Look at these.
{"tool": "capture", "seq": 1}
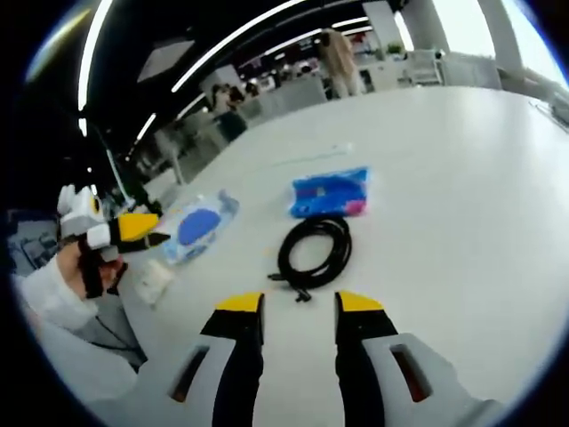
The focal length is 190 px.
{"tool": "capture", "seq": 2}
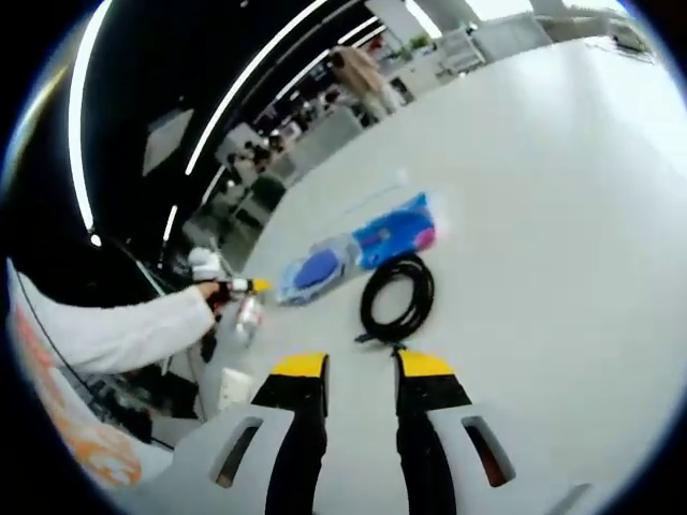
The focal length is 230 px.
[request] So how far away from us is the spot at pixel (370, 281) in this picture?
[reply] 30.0 cm
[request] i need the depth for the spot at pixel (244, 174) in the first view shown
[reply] 55.9 cm
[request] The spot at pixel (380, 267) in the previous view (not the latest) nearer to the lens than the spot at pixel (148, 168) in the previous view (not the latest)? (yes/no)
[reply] yes
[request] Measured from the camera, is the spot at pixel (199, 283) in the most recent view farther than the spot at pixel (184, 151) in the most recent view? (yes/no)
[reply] no
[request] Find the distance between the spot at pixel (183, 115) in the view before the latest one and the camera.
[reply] 370.6 cm
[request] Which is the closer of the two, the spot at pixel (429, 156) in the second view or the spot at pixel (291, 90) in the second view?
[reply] the spot at pixel (429, 156) in the second view
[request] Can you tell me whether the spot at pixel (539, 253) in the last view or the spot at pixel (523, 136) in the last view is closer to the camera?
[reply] the spot at pixel (539, 253) in the last view
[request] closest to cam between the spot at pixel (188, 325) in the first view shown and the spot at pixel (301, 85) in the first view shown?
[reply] the spot at pixel (188, 325) in the first view shown
